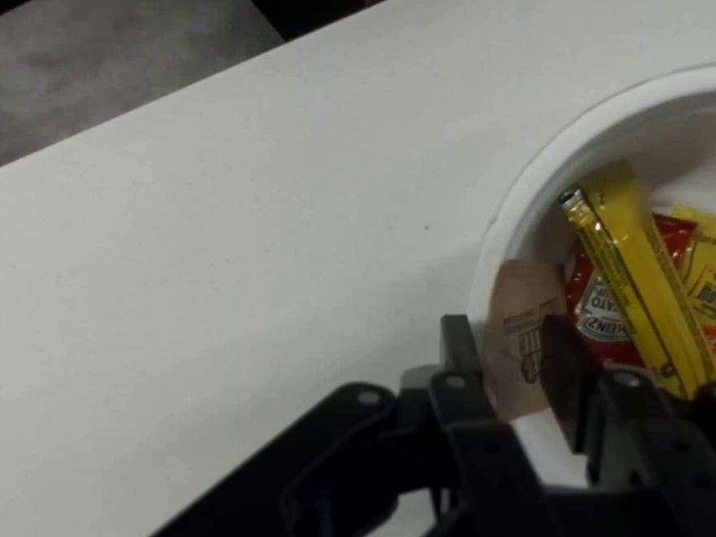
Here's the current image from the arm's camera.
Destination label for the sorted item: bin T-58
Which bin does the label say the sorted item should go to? The item should go to bin T-58.
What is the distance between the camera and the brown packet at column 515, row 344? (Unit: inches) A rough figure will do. 7 in
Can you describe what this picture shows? A black robotic gripper reaches into a round white bowl holding condiment packets, including yellow, red and brown ones, on a plain white surface.
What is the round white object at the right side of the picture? It is a bowl, only partly in view.
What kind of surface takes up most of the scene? It is a plain, flat white surface, like a tabletop.
